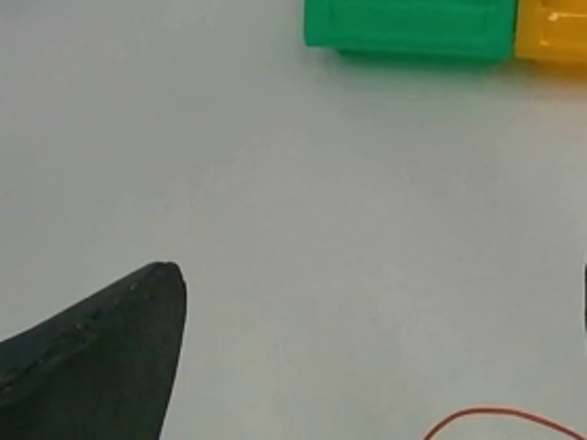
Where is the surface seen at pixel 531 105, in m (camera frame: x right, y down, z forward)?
(0.133, -0.064, 0.449)

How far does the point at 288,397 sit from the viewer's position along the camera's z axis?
352 mm

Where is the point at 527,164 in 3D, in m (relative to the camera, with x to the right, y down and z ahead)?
(0.121, -0.029, 0.419)

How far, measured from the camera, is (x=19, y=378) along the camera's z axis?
9.7 cm

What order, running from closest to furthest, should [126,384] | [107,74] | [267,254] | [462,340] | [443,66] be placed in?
[126,384]
[462,340]
[267,254]
[443,66]
[107,74]

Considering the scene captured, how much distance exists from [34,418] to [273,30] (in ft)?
1.519

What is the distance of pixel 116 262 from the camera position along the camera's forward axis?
1.375ft

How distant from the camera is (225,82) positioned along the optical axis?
0.506 meters

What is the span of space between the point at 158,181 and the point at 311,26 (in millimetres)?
121

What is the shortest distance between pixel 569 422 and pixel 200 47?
0.333 metres

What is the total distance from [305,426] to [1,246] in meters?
0.193

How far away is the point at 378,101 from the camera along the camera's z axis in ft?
1.550

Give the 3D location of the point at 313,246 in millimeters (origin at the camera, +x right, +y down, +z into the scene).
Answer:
(10, 12, 406)

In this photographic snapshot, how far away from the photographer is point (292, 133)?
1.525ft

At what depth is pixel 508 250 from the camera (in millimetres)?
384

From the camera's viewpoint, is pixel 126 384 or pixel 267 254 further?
pixel 267 254

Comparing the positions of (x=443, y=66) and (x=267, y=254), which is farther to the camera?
(x=443, y=66)

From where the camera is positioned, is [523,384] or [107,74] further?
[107,74]

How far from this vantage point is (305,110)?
478 mm

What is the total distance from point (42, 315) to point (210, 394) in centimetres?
9.7

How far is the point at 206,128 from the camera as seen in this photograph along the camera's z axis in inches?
18.85

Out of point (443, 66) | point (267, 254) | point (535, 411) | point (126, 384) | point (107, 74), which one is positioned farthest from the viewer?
point (107, 74)

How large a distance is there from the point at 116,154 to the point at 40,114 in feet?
0.221
